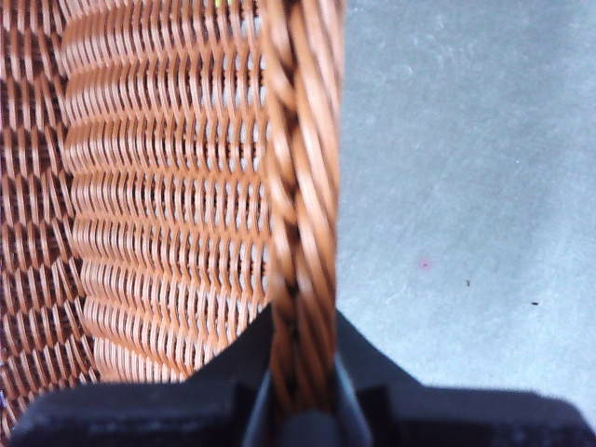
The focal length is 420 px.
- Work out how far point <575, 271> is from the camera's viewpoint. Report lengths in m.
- ~0.342 m
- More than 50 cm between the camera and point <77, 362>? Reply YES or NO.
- NO
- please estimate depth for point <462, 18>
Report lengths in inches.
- ~14.8 in
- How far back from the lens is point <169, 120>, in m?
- ~0.194 m
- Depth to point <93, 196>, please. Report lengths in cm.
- ~22.7 cm
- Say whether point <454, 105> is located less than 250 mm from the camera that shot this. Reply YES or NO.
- NO
